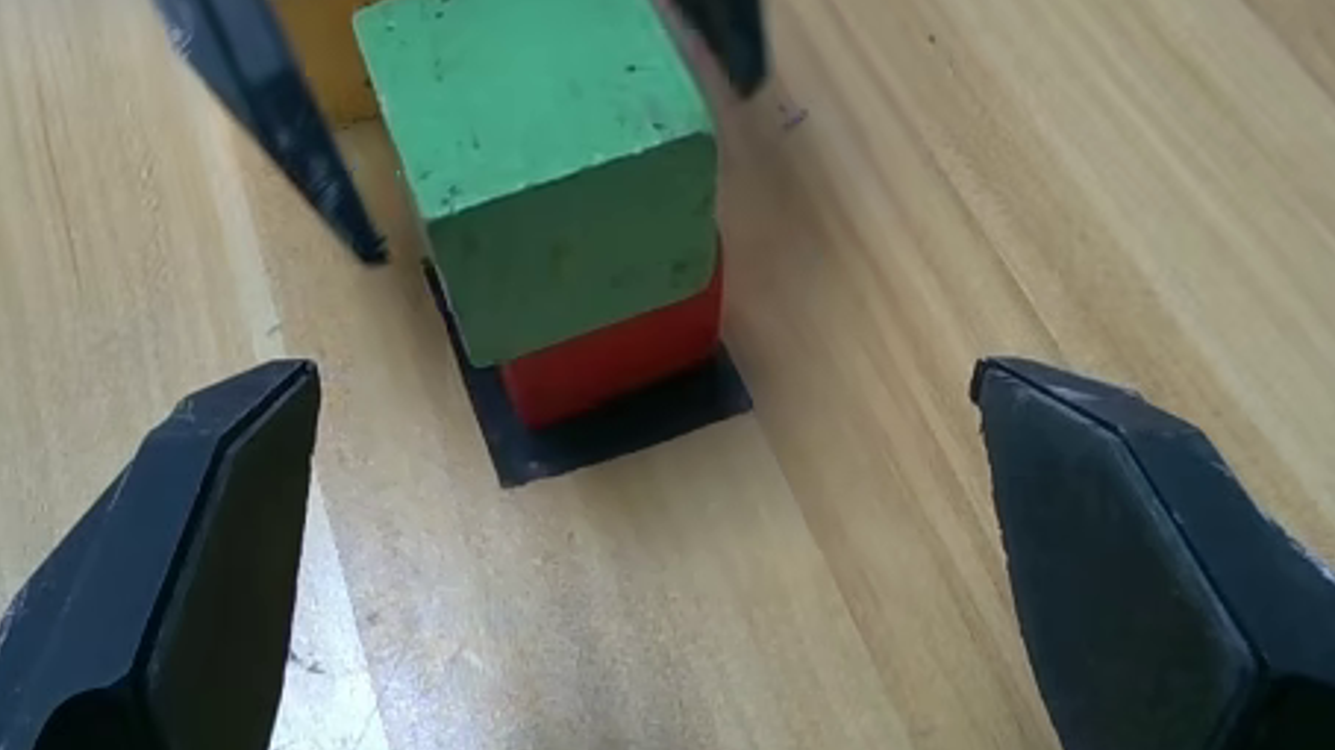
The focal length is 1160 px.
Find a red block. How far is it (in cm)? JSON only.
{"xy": [583, 372], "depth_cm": 19.6}
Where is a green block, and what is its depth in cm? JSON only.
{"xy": [536, 92], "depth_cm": 14.8}
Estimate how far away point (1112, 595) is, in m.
0.09
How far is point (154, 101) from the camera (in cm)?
26.2
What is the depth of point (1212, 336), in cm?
20.6
